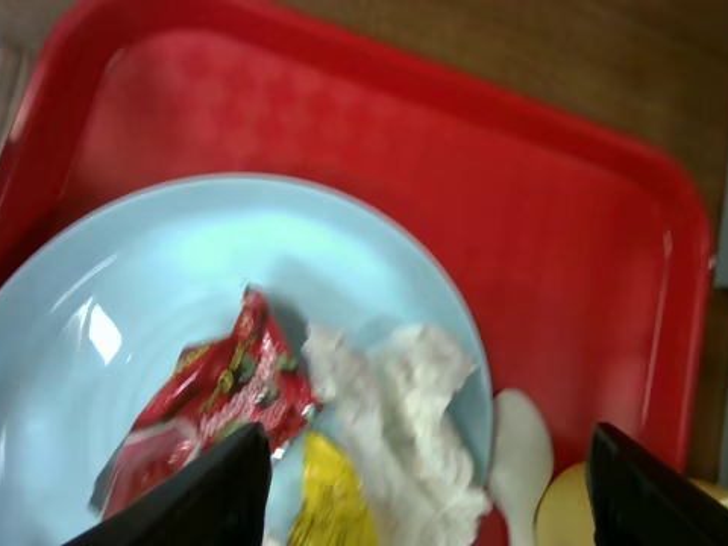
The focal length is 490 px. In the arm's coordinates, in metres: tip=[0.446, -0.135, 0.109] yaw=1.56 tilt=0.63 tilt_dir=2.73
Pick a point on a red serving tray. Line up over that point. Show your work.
Red serving tray: at (184, 88)
Going straight down, the gripper lands at: (376, 406)
Offset right in the image ≈ -0.073 m
Offset up in the image ≈ 0.122 m
Image right, in the arm's axes = (cos(yaw), sin(yaw)) = (cos(1.56), sin(1.56)) = (0.011, 1.000)
Image up, in the arm's axes = (-sin(yaw), cos(yaw)) = (-1.000, 0.011)
Move = offset right · image right + offset up · image up = -0.073 · (0.011, 1.000) + 0.122 · (-1.000, 0.011) = (-0.123, -0.072) m
Target = tip + move = (0.446, -0.135) + (-0.123, -0.072) = (0.323, -0.207) m
Distance to move = √((-0.123)² + (-0.072)²) = 0.143 m
Already lined up (within 0.02 m)? 0.143 ≥ 0.02, so no
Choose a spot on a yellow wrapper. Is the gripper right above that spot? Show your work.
Yellow wrapper: at (332, 524)
Going straight down, the gripper lands at: (376, 406)
Offset right in the image ≈ -0.007 m
Offset up in the image ≈ -0.050 m
Image right, in the arm's axes = (cos(yaw), sin(yaw)) = (cos(1.56), sin(1.56)) = (0.011, 1.000)
Image up, in the arm's axes = (-sin(yaw), cos(yaw)) = (-1.000, 0.011)
Move = offset right · image right + offset up · image up = -0.007 · (0.011, 1.000) + (-0.050) · (-1.000, 0.011) = (0.050, -0.008) m
Target = tip + move = (0.446, -0.135) + (0.050, -0.008) = (0.496, -0.143) m
Distance to move = √(0.050² + (-0.008)²) = 0.051 m
Lined up (within 0.02 m)? 0.051 ≥ 0.02, so no
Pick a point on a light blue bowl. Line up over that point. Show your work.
Light blue bowl: at (126, 290)
Going straight down, the gripper lands at: (376, 406)
Offset right in the image ≈ -0.087 m
Offset up in the image ≈ 0.037 m
Image right, in the arm's axes = (cos(yaw), sin(yaw)) = (cos(1.56), sin(1.56)) = (0.011, 1.000)
Image up, in the arm's axes = (-sin(yaw), cos(yaw)) = (-1.000, 0.011)
Move = offset right · image right + offset up · image up = -0.087 · (0.011, 1.000) + 0.037 · (-1.000, 0.011) = (-0.038, -0.087) m
Target = tip + move = (0.446, -0.135) + (-0.038, -0.087) = (0.408, -0.222) m
Distance to move = √((-0.038)² + (-0.087)²) = 0.095 m
Already lined up (within 0.02 m)? 0.095 ≥ 0.02, so no
